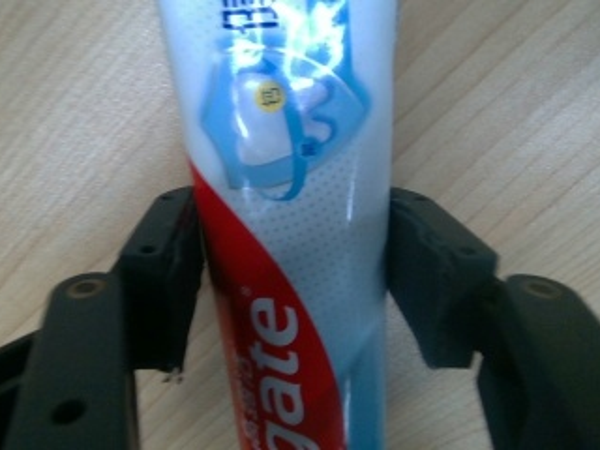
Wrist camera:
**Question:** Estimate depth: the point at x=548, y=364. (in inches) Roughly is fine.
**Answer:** Approximately 2 in.

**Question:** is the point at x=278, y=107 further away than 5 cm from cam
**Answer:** yes

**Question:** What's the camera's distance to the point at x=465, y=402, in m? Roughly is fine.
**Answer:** Looks like 0.13 m.

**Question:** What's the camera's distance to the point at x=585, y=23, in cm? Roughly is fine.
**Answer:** The point at x=585, y=23 sits about 10 cm away.

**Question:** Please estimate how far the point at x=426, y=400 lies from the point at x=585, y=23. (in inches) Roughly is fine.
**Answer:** My estimate is 4 in.

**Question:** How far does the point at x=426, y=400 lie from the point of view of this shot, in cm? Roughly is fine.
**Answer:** Roughly 13 cm from the viewpoint.

